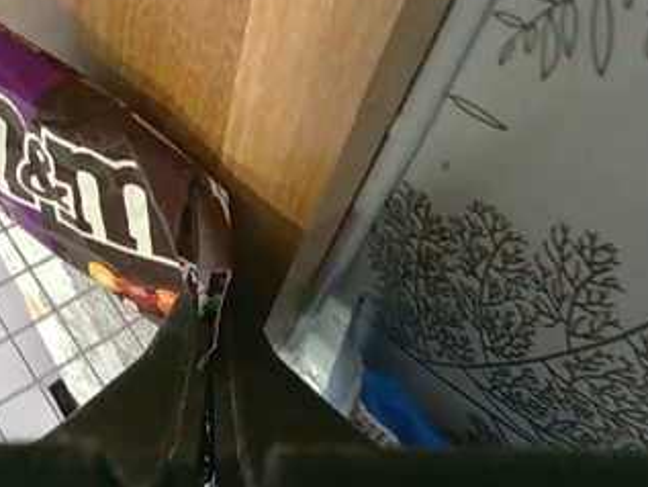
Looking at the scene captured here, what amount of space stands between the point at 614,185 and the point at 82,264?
0.357 feet

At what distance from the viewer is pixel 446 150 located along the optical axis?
10.4 cm

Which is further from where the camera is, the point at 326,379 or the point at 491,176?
the point at 326,379

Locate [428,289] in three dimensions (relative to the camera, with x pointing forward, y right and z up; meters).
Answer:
(0.125, 0.015, -0.007)

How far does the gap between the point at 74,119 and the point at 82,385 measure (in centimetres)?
43.1

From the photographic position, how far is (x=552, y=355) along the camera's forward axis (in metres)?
0.110

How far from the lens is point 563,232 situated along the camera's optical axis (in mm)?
96

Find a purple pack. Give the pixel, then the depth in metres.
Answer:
[27,166], 0.147 metres

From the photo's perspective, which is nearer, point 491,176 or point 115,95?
point 491,176

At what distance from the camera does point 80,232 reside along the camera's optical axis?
149 millimetres

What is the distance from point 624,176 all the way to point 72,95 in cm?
9.4

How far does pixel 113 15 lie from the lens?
0.429 feet

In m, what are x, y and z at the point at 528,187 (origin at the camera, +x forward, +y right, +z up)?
(0.097, 0.023, 0.007)

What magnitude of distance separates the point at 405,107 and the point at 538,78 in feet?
0.058

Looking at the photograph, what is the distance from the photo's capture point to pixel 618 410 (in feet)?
0.347

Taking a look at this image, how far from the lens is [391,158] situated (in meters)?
0.109

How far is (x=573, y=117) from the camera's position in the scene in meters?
0.086
